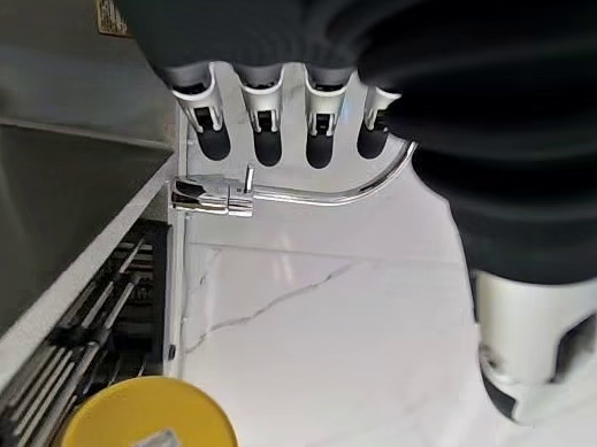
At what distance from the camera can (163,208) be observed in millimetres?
443

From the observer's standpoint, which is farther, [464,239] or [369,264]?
[369,264]

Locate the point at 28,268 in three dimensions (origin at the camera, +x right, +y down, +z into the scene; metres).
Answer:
(-0.112, 0.019, 0.155)

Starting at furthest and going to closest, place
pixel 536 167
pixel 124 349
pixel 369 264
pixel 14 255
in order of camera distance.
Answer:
pixel 369 264
pixel 124 349
pixel 14 255
pixel 536 167

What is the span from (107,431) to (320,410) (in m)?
0.597

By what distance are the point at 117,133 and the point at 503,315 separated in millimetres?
459

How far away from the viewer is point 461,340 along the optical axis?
78.9 centimetres

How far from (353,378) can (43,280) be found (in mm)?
773

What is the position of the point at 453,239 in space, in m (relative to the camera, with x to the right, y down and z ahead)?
(0.302, 0.031, 0.683)

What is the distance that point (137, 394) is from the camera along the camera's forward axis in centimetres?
39.0

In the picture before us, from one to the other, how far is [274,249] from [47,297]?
1.707 ft

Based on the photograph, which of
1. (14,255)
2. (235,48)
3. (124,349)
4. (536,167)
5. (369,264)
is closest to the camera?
(536,167)

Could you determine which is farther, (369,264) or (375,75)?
(369,264)

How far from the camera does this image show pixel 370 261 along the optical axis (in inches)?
27.09

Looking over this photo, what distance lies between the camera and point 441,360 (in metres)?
0.808

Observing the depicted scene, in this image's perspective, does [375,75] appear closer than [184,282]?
Yes

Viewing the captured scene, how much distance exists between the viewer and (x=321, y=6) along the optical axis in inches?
2.50

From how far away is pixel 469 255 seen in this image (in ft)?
0.273

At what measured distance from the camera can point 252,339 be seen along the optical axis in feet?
2.420

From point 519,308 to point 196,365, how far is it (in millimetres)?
771

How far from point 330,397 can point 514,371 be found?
2.637ft

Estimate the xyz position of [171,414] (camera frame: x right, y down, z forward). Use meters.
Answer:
(-0.136, 0.205, 0.389)

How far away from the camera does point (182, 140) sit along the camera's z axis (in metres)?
0.455
